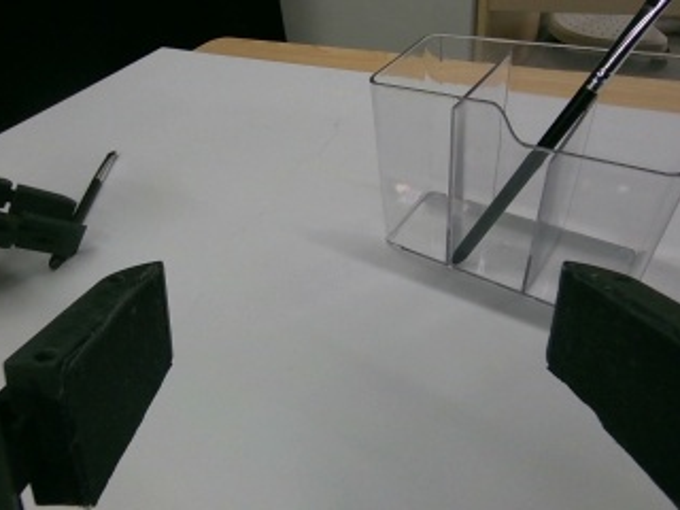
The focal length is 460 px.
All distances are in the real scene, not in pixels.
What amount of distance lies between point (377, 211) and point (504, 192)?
0.110 m

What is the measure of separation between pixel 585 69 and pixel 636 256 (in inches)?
3.59

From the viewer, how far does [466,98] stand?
18.5 centimetres

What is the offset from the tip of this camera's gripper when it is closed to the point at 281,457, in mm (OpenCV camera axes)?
(-28, 79, 80)

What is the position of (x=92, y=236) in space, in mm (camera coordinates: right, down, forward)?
(-179, -13, 325)

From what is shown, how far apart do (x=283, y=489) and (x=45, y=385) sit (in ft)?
0.484

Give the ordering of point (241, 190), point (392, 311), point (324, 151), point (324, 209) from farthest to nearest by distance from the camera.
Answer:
point (324, 151), point (241, 190), point (324, 209), point (392, 311)

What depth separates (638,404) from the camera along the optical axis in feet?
0.255

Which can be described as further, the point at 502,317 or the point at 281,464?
the point at 502,317

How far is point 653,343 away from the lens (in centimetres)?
7.4

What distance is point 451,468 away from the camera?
0.182 m

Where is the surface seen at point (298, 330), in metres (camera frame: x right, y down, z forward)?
(-0.022, 0.039, 0.241)

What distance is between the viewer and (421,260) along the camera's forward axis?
266 millimetres

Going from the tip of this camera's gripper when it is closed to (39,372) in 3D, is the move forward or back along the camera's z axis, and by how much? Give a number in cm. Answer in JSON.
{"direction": "back", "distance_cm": 5.4}

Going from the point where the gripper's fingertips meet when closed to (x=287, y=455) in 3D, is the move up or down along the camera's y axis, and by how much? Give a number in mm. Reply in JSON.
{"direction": "down", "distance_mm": 78}

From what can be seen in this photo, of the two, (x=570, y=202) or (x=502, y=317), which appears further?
(x=502, y=317)

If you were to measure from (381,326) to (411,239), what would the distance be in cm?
5.6

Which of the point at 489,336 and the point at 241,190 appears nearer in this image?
the point at 489,336

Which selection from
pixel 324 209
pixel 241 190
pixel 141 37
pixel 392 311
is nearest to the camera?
pixel 392 311

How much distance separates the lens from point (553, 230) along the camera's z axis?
0.659 ft

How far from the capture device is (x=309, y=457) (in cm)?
19.2

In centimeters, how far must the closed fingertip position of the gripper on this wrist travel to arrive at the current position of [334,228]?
18.5

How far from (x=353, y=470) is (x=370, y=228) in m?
0.148

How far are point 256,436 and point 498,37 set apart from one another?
1.596 m

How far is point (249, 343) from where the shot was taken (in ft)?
0.784

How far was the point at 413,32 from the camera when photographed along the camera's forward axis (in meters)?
1.485

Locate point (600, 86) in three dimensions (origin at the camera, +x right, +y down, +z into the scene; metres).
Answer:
(0.108, -0.070, 0.196)
